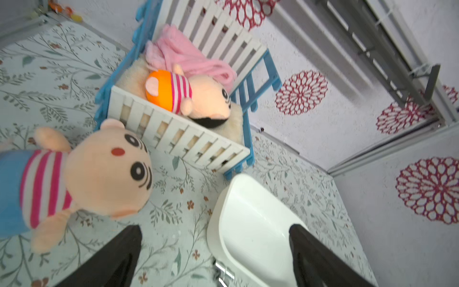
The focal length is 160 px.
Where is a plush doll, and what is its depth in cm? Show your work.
Location: (195, 96)
Edge pixels: (149, 75), (230, 112)
Span in the image = sqrt((230 - 149)^2 + (112 - 75)^2) = 89 px
Physical span ≈ 15.4 cm
Distance from the camera = focal length * physical span / span in the image = 160 * 15.4 / 89 = 27.7 cm
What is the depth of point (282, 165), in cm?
56.9
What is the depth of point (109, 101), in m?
0.248
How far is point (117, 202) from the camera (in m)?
0.183
